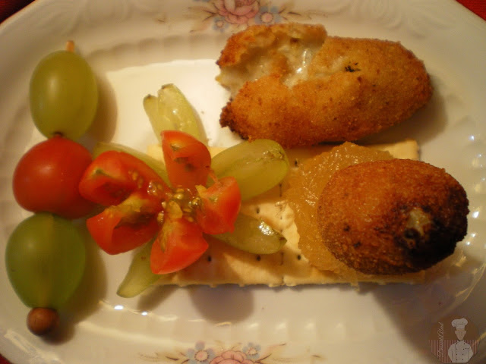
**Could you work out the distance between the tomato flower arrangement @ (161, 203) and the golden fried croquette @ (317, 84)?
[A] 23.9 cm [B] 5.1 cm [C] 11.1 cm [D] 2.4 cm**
[B]

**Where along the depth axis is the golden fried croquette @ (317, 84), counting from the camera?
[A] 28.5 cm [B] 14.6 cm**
[B]

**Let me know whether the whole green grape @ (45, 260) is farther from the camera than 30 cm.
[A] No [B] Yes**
[A]

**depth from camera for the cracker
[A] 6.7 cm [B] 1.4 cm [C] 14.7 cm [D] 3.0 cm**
[C]

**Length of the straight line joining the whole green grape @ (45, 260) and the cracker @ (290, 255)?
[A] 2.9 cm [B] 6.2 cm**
[B]

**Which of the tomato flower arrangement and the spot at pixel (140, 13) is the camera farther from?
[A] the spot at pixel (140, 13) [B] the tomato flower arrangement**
[A]

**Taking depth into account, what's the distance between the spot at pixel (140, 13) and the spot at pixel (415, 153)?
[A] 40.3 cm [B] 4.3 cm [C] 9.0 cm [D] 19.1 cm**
[C]

